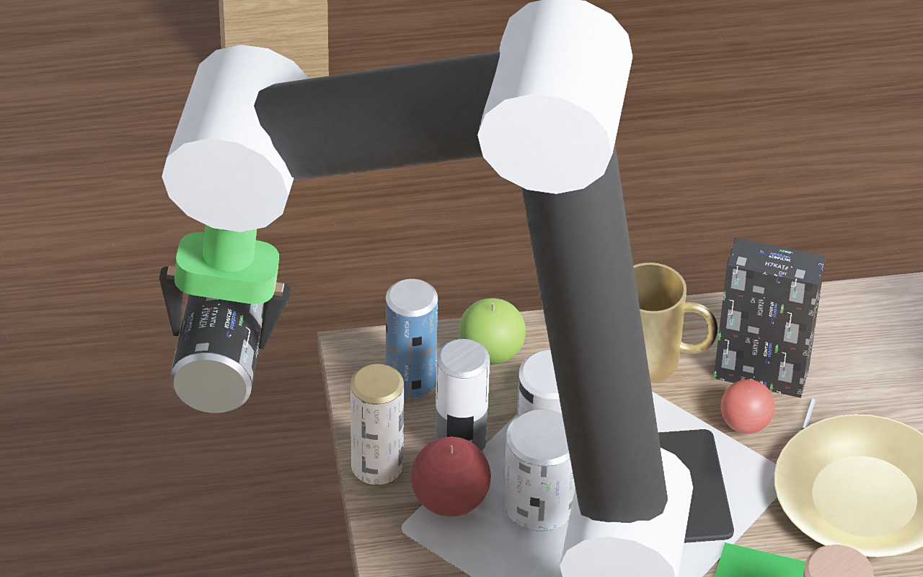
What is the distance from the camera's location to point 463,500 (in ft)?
10.286

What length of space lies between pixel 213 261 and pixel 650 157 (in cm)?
172.8

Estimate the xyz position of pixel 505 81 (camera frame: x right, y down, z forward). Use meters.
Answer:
(0.035, -0.166, 2.524)

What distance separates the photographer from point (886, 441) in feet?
10.641

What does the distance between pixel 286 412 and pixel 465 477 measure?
3.222 feet

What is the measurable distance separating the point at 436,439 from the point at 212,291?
45.5cm

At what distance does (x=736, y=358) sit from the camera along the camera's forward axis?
3282 millimetres

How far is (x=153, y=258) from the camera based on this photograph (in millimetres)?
4269

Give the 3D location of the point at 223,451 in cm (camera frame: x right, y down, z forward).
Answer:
(-30.6, 21.0, 403.6)

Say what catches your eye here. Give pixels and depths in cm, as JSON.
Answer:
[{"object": "plate", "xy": [855, 484], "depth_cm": 321.4}]

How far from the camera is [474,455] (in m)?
3.145

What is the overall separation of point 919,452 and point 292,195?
4.471ft

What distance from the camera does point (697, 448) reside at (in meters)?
3.237

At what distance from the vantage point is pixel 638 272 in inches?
129.24

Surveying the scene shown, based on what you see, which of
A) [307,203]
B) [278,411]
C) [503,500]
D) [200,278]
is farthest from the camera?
[307,203]

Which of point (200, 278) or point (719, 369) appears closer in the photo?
point (200, 278)

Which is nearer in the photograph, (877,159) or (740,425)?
(740,425)

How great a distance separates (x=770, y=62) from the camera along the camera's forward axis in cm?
456.3
